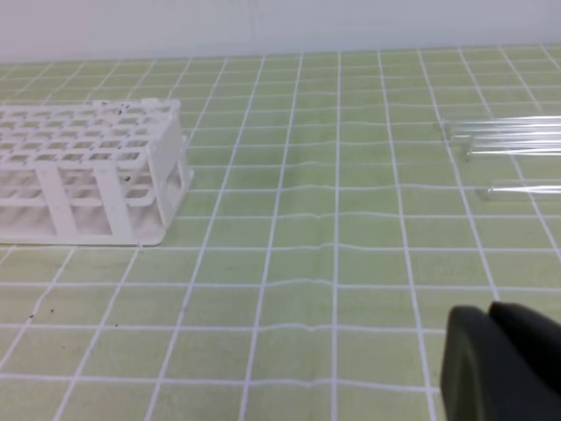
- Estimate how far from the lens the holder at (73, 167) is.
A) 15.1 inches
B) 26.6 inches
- A
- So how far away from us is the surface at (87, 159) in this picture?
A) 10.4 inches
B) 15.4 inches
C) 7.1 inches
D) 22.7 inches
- B
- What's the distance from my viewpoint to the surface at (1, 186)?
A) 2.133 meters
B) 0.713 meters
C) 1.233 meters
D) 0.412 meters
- D
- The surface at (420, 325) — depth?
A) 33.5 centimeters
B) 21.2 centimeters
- A
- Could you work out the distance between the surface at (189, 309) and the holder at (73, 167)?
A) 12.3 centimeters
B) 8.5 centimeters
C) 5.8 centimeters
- A
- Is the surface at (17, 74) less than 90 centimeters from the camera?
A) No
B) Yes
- B
